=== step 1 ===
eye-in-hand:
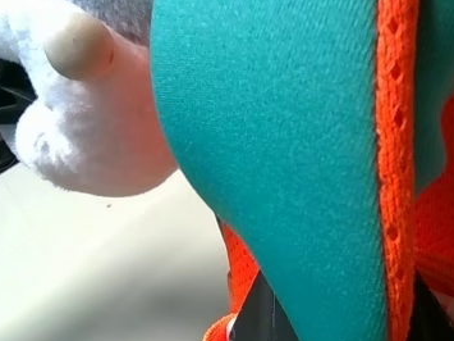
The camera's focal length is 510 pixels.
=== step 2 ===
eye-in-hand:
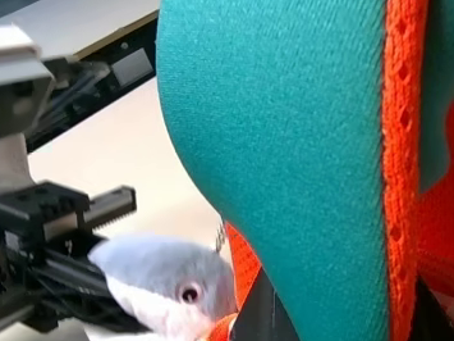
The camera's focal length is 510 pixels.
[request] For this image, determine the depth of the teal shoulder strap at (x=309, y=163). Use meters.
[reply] 0.072
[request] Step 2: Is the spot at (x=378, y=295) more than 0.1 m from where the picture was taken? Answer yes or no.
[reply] no
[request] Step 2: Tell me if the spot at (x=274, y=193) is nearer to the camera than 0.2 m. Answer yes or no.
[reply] yes
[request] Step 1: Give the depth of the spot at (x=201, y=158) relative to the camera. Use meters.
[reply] 0.082
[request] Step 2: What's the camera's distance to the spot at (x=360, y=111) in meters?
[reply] 0.067
